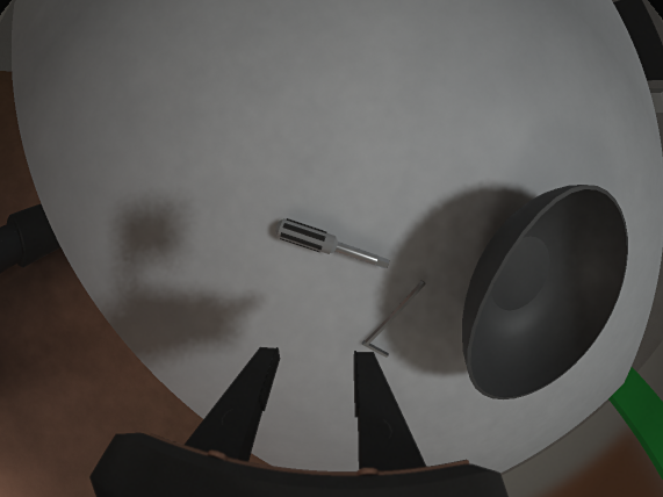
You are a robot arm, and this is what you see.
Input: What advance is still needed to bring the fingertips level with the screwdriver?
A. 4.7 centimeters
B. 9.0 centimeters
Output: B
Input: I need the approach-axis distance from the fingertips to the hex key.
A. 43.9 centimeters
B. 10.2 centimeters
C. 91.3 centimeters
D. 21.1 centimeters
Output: B
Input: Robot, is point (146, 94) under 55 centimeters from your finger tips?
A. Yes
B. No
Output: A
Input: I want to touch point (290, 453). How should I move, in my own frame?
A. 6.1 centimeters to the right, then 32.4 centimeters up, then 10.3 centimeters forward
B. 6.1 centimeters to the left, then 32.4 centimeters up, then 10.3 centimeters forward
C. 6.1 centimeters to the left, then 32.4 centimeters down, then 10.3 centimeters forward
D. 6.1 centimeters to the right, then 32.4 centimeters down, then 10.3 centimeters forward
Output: C
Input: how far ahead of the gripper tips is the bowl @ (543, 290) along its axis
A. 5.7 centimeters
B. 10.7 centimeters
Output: B
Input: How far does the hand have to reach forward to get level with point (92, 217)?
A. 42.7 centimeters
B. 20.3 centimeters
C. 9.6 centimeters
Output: C
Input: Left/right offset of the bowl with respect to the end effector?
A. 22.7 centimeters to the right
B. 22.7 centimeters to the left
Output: A
